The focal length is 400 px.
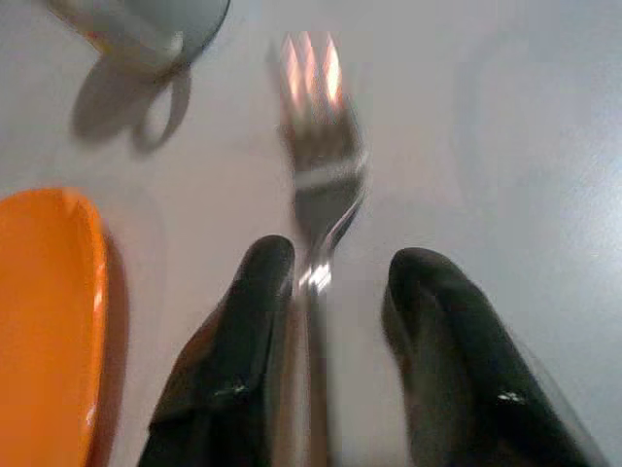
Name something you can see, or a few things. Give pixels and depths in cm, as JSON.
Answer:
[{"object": "metal fork", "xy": [319, 156], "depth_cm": 13.2}]

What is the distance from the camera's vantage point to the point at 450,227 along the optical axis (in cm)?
10.8

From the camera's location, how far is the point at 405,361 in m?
0.097

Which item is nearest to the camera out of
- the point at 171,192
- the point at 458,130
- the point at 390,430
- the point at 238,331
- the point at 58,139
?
the point at 238,331

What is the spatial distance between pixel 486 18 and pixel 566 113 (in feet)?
0.139

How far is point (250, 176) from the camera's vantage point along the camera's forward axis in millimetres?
144

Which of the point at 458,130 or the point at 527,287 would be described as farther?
the point at 458,130

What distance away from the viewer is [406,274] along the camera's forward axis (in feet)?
0.306

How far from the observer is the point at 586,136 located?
103 millimetres

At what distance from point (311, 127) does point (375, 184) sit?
3.4 centimetres

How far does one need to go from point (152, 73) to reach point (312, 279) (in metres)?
0.137

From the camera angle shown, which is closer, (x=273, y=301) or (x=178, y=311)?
(x=273, y=301)

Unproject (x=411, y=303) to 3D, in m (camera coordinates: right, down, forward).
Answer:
(0.022, 0.016, 0.091)

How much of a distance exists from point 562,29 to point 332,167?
77mm

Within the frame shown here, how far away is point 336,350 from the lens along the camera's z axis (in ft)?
0.346

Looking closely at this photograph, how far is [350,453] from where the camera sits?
3.74 inches

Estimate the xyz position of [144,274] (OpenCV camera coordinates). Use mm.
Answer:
(-65, 15, 150)

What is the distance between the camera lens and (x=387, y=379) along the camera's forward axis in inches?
3.82
